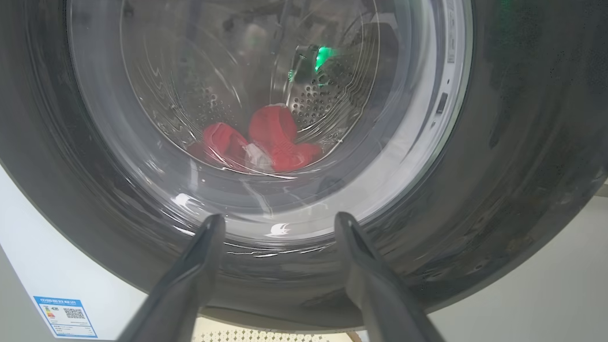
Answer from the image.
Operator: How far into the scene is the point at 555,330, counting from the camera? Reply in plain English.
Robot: The depth of the point at 555,330 is 67.6 cm.
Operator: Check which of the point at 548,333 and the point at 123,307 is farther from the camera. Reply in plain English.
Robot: Of the point at 548,333 and the point at 123,307, the more remote from the camera is the point at 548,333.
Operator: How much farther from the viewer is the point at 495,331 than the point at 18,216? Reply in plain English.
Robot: How much farther the point at 495,331 is than the point at 18,216 from the camera: 35.4 cm.
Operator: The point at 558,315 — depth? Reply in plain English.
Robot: The point at 558,315 lies at roughly 70.0 cm from the camera.
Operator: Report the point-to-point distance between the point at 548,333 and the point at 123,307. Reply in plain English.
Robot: In the real scene, the point at 548,333 and the point at 123,307 are separated by 93.4 cm, point to point.
